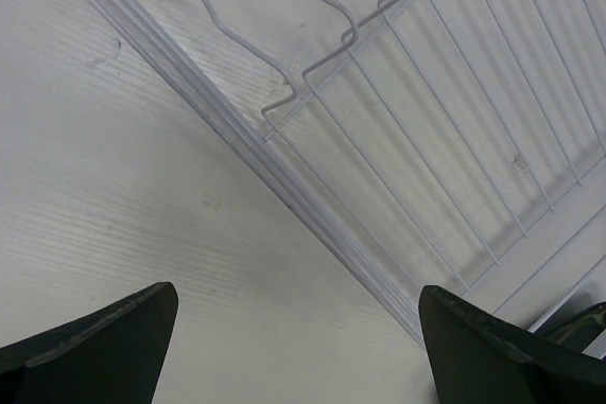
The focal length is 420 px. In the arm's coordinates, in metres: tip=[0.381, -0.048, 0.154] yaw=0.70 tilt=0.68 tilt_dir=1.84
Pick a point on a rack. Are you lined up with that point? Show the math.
Rack: pixel (464, 107)
Going straight down, the gripper lands at: (239, 217)
Gap right in the image ≈ 0.162 m
Gap up in the image ≈ 0.071 m
Image right, in the arm's axes = (cos(yaw), sin(yaw)) = (cos(0.70), sin(0.70)) = (0.765, 0.644)
Image up, in the arm's axes = (-sin(yaw), cos(yaw)) = (-0.644, 0.765)
Move = gap right × image right + gap up × image up = 0.162 × (0.765, 0.644) + 0.071 × (-0.644, 0.765) = (0.078, 0.159) m
New position = tip + move = (0.381, -0.048) + (0.078, 0.159) = (0.459, 0.111) m
Distance to move = √(0.078² + 0.159²) = 0.177 m
Lined up (within 0.02 m)? 0.177 ≥ 0.02, so no
